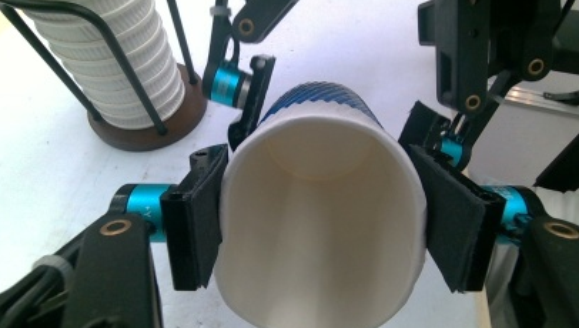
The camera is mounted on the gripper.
For this image, determine the depth of the paper cup at pixel column 323, row 223. No need to be exact.
The photo places the paper cup at pixel column 323, row 223 at a depth of 13 cm.

For this image, determine the depth of point column 290, row 164. No need to be exact.
The photo places point column 290, row 164 at a depth of 15 cm.

For this image, determine the depth of point column 9, row 40. No need to be exact.
The photo places point column 9, row 40 at a depth of 35 cm.

For this image, determine the depth of point column 114, row 243. No need to be exact.
The photo places point column 114, row 243 at a depth of 6 cm.

For this image, determine the depth of point column 515, row 149. No need to be exact.
The photo places point column 515, row 149 at a depth of 104 cm.

